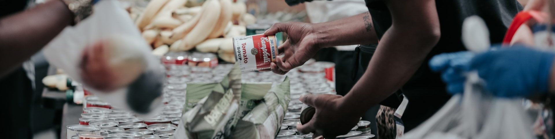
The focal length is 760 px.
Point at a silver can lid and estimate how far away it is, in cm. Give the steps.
Location: (83, 128)
Endpoints: (65, 126), (100, 128)
Span in the image = √((100 − 65)² + (128 − 126)²) = 35 px
Real span ≈ 6.6 cm
Distance = focal length × real span / span in the image = 760 × 6.6 / 35 = 143.3 cm
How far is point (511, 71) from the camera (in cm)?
97.0
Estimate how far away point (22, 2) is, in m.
1.217
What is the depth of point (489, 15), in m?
1.390
